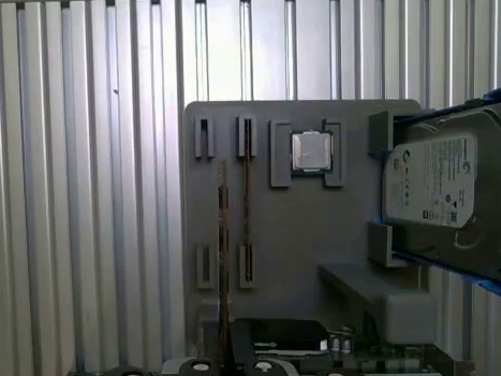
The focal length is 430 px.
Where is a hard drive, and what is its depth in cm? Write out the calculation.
Position in the image: (457, 184)
Edge pixels: (457, 110), (457, 270)
Size in pixels = 270 - 110 = 160 px
True size ≈ 10.2 cm
Depth = focal length * true size / size in pixels = 430 * 10.2 / 160 = 27.4 cm
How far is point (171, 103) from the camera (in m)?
0.373
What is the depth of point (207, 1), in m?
0.369
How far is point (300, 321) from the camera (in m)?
0.346
